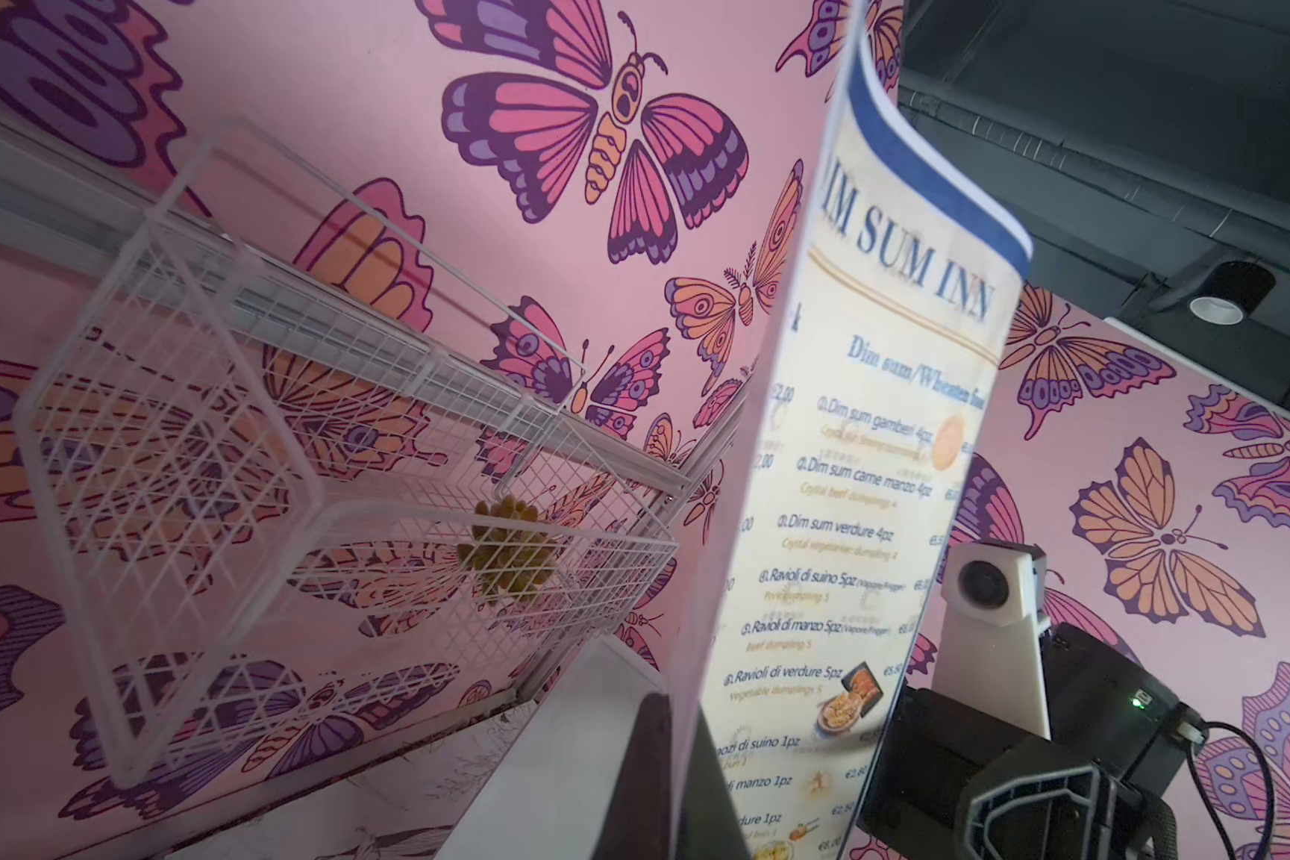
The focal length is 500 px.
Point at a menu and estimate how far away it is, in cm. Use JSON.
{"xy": [909, 263], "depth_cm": 11.3}
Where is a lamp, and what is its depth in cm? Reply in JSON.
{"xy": [1237, 284], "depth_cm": 167.9}
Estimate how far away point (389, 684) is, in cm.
53.1
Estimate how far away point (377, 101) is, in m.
0.244
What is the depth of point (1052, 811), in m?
0.195
